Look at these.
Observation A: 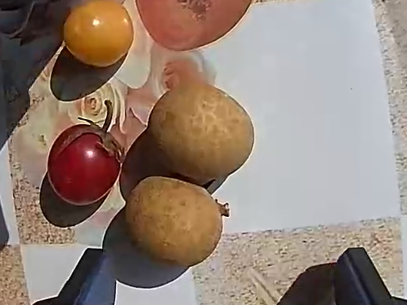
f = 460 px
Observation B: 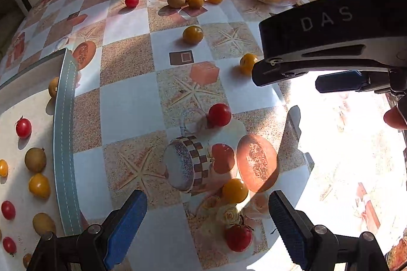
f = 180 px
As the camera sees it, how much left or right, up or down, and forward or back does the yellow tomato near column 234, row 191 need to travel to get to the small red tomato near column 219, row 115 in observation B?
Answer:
1.1 cm left, 6.1 cm up, 1.4 cm forward
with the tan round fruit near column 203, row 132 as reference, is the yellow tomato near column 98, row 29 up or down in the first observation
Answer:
Up
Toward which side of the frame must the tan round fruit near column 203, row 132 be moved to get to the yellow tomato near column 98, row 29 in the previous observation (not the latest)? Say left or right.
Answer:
Left
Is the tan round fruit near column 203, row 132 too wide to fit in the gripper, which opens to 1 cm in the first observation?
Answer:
Yes
